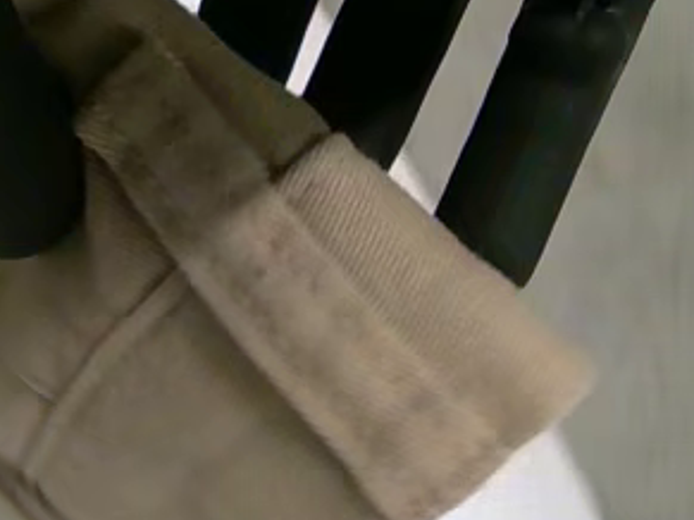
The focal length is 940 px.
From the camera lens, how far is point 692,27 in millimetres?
609

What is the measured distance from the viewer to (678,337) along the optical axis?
66.0cm

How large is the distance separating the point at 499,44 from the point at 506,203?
0.534 metres

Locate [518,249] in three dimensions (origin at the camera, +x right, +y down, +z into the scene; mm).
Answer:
(23, -1, 136)

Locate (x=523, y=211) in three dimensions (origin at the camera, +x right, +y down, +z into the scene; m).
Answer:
(0.024, -0.007, 0.135)

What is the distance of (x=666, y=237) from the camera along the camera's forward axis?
64.5cm

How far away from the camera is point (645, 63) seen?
62.2 centimetres

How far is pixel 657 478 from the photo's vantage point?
689 millimetres

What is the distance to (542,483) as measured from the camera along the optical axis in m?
0.608

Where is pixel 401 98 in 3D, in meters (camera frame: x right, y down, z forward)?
(0.008, -0.026, 0.153)

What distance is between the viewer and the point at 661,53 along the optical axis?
0.618 meters

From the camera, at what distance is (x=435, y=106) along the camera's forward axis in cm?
67.0

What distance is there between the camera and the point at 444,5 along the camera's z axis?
148 mm
